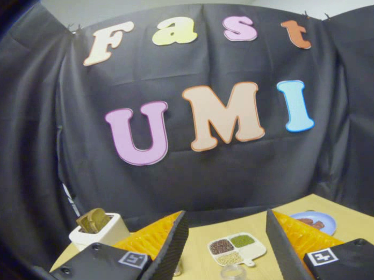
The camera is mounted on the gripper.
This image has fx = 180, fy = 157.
Prompt: How far away from the viewer does the blue plate @ (318, 221) sit?
Response: Around 41.9cm.

Prompt: Is point (131, 118) nearer than 100cm to the camera or not? Write 1 for yes and 0 for no.
Response: 1

Prompt: the depth at the white sectioned dish @ (237, 250)?
Response: Around 39.3cm.

Prompt: For the log: distance between the white sectioned dish @ (237, 250) and the blue plate @ (318, 221)?
Response: Around 31.2cm.

